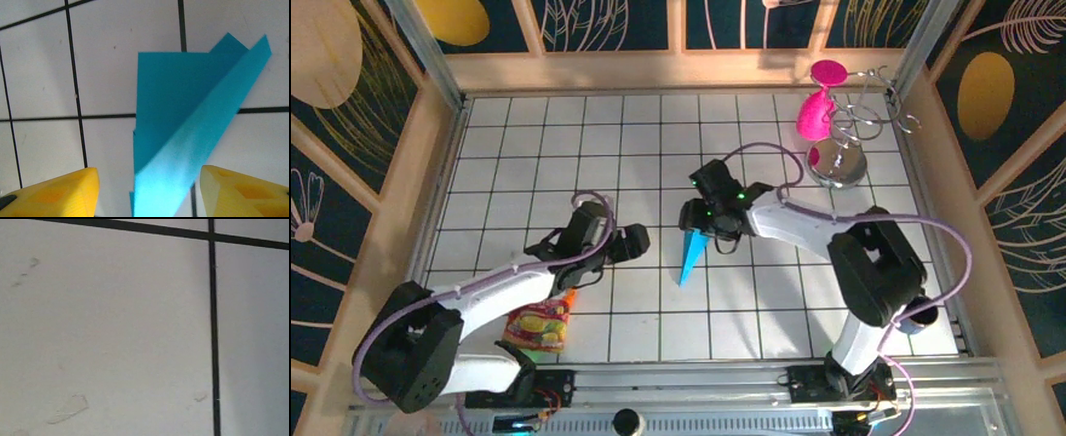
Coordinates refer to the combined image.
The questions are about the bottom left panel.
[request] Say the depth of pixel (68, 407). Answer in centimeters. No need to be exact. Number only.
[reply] 15
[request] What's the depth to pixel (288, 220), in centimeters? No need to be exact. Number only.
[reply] 20
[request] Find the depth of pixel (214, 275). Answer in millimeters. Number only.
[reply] 183
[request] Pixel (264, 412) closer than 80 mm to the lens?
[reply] no
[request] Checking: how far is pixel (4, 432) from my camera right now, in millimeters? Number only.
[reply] 143
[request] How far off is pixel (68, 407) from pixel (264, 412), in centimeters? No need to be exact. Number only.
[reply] 9
